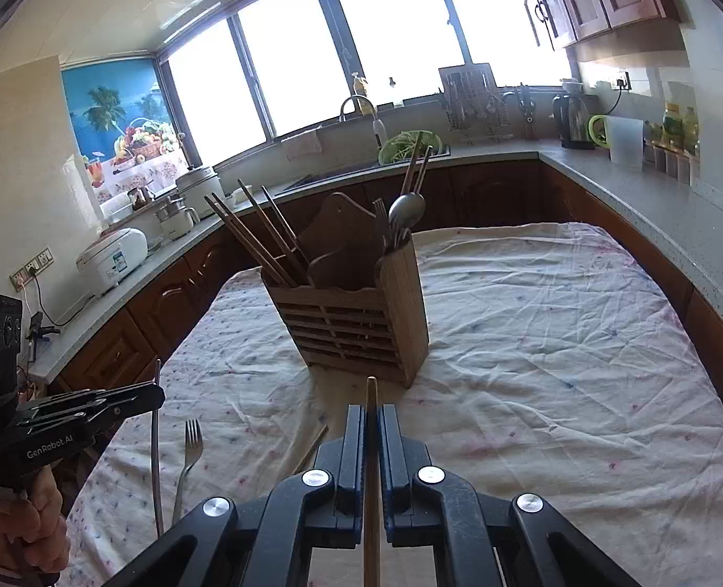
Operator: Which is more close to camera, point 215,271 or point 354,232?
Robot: The nearer one is point 354,232.
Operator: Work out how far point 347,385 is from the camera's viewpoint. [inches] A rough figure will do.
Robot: It's 14 inches away.
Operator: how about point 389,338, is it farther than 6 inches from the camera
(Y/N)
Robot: Y
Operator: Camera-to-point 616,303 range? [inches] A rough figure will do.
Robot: Approximately 12 inches.
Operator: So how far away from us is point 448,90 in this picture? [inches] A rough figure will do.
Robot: I'd say 50 inches.
